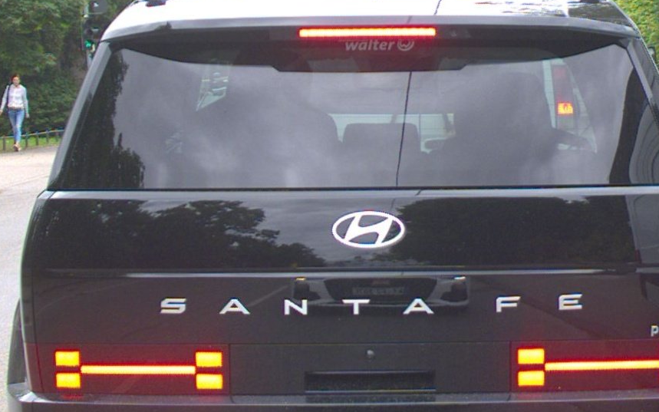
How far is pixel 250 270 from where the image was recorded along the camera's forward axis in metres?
6.14

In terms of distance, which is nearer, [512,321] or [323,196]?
[512,321]

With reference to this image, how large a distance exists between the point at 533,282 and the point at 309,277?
2.02ft

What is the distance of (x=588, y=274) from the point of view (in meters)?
5.98

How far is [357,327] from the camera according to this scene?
5.92 m

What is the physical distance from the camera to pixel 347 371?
6.10 meters

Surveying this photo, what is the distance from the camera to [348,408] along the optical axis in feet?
19.8

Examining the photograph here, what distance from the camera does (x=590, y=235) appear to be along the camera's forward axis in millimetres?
6018

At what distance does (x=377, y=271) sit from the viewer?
5993 mm

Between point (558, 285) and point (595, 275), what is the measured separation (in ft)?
0.30

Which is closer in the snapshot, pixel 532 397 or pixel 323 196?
pixel 532 397

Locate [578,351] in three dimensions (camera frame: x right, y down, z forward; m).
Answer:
(0.57, 0.33, 5.98)

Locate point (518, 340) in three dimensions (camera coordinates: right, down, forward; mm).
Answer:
(437, 308, 6081)

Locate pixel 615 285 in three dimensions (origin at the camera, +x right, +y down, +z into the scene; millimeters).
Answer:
(654, 181, 5996)

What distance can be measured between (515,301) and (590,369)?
0.75 ft

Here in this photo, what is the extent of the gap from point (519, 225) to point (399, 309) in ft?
1.11

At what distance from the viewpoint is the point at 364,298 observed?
6.03m

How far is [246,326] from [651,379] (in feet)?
3.07

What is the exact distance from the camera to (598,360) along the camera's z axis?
235 inches

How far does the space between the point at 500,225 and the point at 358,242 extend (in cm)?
35

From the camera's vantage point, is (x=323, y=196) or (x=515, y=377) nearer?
(x=515, y=377)
